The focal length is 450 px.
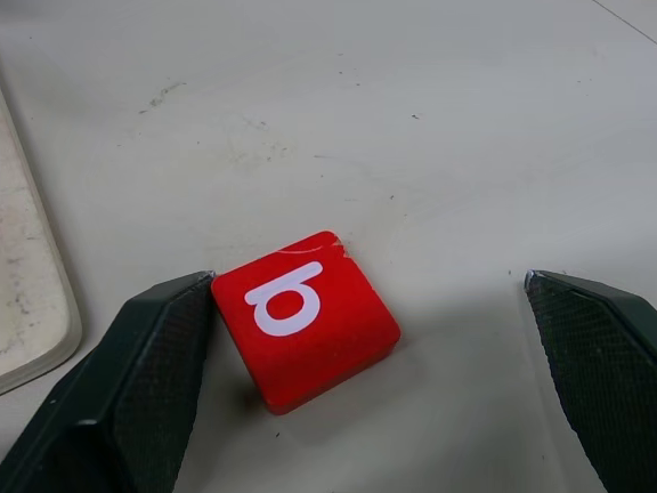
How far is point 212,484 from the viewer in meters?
0.080

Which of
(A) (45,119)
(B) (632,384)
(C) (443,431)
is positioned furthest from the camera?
(A) (45,119)

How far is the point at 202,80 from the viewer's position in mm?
139

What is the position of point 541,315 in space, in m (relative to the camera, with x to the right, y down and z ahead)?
(0.046, 0.015, 0.097)

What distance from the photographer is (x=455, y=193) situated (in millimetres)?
121

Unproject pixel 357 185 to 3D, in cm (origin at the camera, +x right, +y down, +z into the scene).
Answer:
(0.8, -1.6, 12.0)

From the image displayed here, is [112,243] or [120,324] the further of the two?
[112,243]

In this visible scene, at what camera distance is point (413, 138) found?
13.1cm

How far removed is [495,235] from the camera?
11.4cm

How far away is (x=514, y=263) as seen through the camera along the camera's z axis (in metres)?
0.110

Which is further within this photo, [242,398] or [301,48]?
[301,48]

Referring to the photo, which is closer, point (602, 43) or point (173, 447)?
point (173, 447)

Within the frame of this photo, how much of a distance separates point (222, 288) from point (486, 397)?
59 mm

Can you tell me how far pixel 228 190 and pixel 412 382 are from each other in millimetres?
65

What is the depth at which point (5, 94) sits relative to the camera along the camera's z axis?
0.419 feet

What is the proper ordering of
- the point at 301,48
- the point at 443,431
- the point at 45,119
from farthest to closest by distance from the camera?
1. the point at 301,48
2. the point at 45,119
3. the point at 443,431

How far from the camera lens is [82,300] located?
0.096 metres

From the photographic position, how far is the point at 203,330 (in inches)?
3.61

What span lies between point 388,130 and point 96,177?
81 millimetres

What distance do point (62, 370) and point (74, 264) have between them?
2.4 centimetres

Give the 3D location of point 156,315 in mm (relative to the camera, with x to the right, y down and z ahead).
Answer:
(-27, 11, 71)

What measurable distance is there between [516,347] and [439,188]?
0.150 feet

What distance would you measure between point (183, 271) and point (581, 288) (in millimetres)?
82
